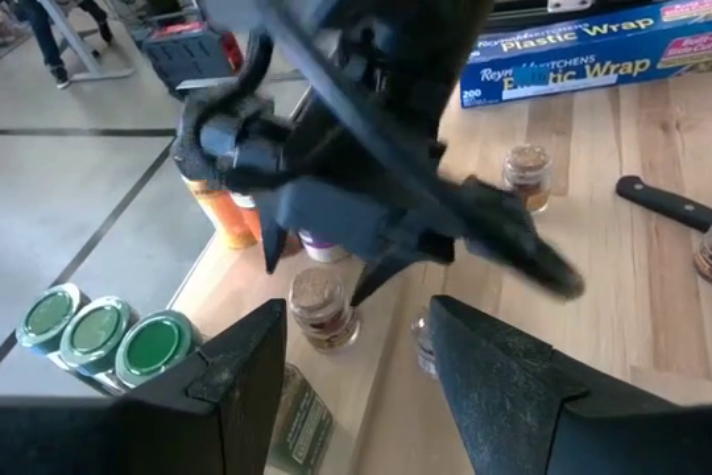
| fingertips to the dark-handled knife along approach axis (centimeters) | 24.6 |
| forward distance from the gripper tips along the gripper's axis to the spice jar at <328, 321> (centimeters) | 15.3 |
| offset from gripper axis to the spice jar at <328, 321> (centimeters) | left: 0.2; down: 9.2 |
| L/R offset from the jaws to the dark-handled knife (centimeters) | right: 27.8 |
